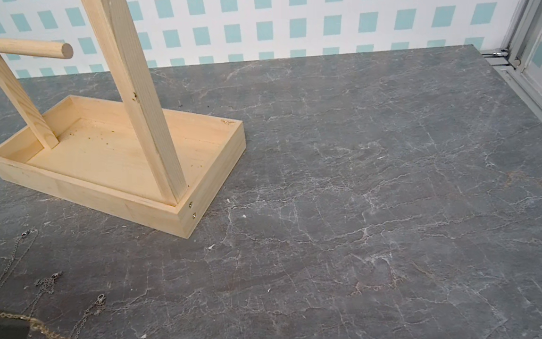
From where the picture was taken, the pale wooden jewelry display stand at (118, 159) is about 42.2 centimeters away.
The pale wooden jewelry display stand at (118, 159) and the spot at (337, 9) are 44.1 centimeters apart.
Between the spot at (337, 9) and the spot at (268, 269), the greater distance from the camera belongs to the spot at (337, 9).
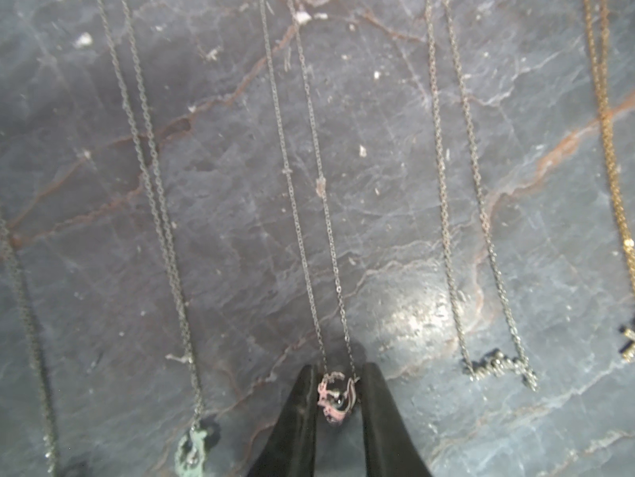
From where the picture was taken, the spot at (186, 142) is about 9.3 centimeters away.
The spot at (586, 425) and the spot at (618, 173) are 9.5 centimeters apart.
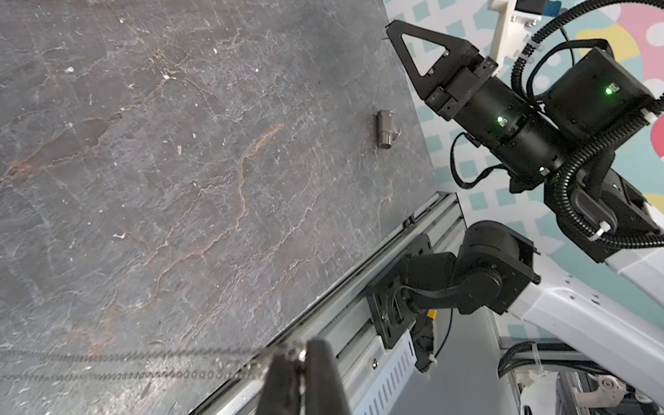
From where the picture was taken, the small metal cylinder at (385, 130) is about 57.3 centimeters away.
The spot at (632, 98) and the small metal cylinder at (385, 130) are 28.5 centimeters apart.
